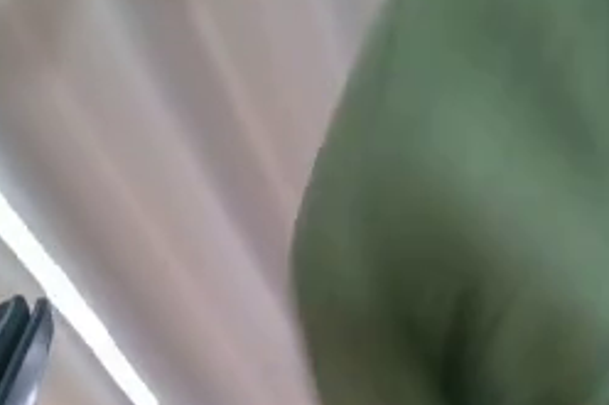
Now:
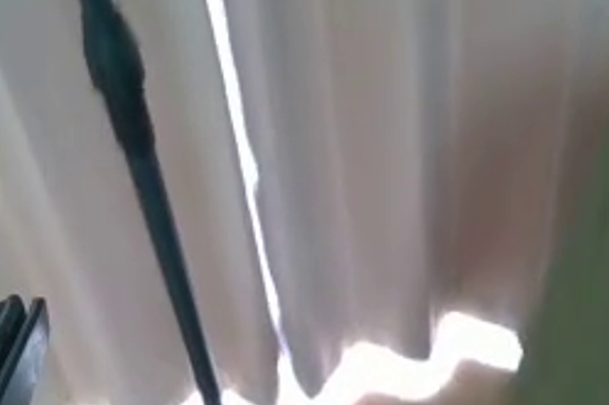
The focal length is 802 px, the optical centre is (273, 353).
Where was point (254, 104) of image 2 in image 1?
[77, 281]
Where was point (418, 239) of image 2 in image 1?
[300, 344]
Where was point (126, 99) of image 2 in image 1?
out of view
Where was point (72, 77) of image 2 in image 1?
out of view
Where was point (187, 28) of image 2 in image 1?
out of view
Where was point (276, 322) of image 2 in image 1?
out of view
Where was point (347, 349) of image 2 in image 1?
out of view
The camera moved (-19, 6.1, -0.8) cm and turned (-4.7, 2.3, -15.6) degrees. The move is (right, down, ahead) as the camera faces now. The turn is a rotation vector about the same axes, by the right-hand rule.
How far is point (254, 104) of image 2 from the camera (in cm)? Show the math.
Match in image 1: (77, 281)
Lens distortion: small
Without the rotation = (77, 281) rotated by (4.7, -2.3, 15.6) degrees = (76, 158)
Disparity in x = 76 - 254 = -178 px
Pixels from centre = 76 - 273 = -197 px
Depth = (focal length * move right - pixels from centre * move ahead) / disparity = (802 * (-19) - (-197) * (-0.8)) / (-178) = (-15238 - 157.6) / (-178) = -15395.6 / (-178) = 86.5 cm
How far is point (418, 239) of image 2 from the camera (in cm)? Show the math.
Match in image 1: (300, 344)
Lens distortion: small
Without the rotation = (300, 344) rotated by (4.7, -2.3, 15.6) degrees = (279, 282)
Disparity in x = 279 - 418 = -139 px
Pixels from centre = 279 - 273 = 6 px
Depth = (focal length * move right - pixels from centre * move ahead) / disparity = (802 * (-19) - 6 * (-0.8)) / (-139) = (-15238 - (-4.8)) / (-139) = -15233.2 / (-139) = 109.6 cm
